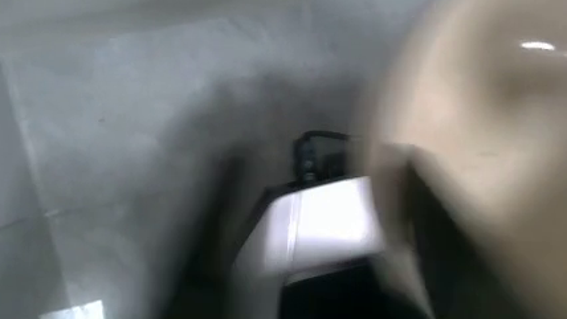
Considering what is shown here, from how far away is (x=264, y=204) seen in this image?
0.467m

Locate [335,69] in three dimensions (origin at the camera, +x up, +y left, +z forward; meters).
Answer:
(0.143, -0.083, 0.693)

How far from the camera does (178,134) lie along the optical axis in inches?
26.97

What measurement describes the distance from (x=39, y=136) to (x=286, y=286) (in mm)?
466

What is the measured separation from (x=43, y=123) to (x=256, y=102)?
33.1 centimetres

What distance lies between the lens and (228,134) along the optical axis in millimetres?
691

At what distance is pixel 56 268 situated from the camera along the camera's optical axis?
0.682m

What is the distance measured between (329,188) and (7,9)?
1.148ft

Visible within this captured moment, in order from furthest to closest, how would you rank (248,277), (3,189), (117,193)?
(117,193), (3,189), (248,277)

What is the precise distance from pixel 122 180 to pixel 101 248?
118 mm

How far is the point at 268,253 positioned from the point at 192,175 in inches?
10.94

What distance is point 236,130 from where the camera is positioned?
2.267 ft

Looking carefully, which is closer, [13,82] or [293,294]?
[293,294]

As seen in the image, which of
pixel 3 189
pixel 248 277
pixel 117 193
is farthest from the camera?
pixel 117 193

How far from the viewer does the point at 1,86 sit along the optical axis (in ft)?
2.075

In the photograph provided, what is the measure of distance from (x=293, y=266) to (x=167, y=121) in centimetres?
34.0

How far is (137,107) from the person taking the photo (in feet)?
2.216

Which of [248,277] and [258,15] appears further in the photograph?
[258,15]

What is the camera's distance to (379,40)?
2.276 feet

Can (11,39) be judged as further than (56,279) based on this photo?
No

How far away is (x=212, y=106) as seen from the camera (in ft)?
2.245

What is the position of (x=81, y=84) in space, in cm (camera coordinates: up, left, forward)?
(11.5, 31.0, 66.5)

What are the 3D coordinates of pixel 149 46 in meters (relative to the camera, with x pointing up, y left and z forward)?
(0.172, 0.206, 0.667)
